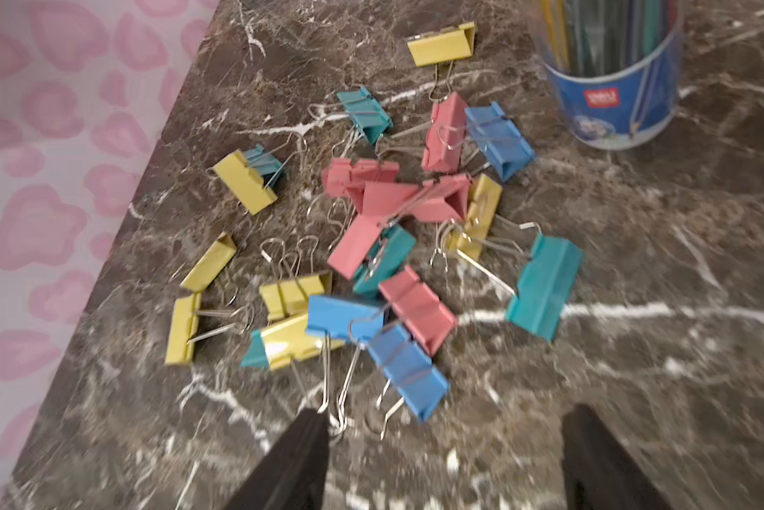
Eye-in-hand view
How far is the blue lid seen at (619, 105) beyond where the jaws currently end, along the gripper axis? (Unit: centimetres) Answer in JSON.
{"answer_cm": 14.1}
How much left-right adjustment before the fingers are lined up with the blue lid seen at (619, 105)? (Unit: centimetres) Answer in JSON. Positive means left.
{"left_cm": -8.8}
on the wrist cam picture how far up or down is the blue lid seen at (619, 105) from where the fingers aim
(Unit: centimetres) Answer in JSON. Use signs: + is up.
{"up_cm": 3.3}
